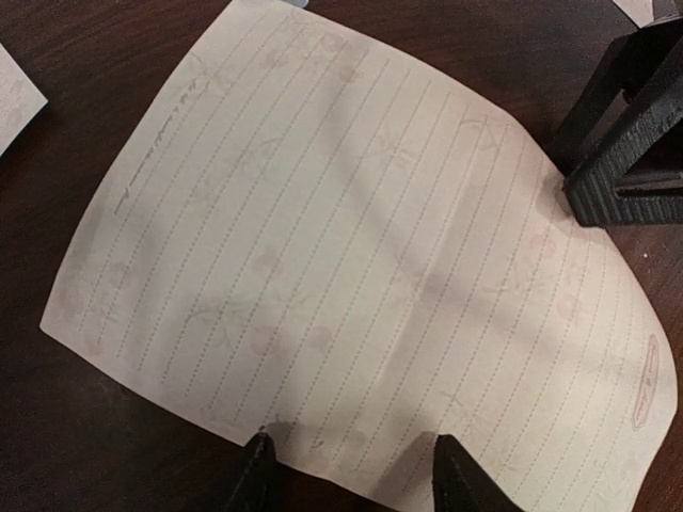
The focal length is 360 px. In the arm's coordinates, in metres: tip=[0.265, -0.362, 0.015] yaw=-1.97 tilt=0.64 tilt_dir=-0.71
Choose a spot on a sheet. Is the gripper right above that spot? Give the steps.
Sheet: pixel (328, 251)
Going straight down, the gripper lands at: (348, 444)
Gap right in the image ≈ -0.006 m
Gap up in the image ≈ 0.059 m
Image right, in the arm's axes = (cos(yaw), sin(yaw)) = (cos(-1.97), sin(-1.97)) = (-0.389, -0.921)
Image up, in the arm's axes = (-sin(yaw), cos(yaw)) = (0.921, -0.389)
Move = gap right * image right + gap up * image up = -0.006 * (-0.389, -0.921) + 0.059 * (0.921, -0.389) = (0.057, -0.017) m
New position = tip + move = (0.265, -0.362) + (0.057, -0.017) = (0.322, -0.379) m
Distance to move = sqrt(0.057^2 + (-0.017)^2) = 0.059 m
Lined up (within 0.02 m)? 0.059 >= 0.02, so no
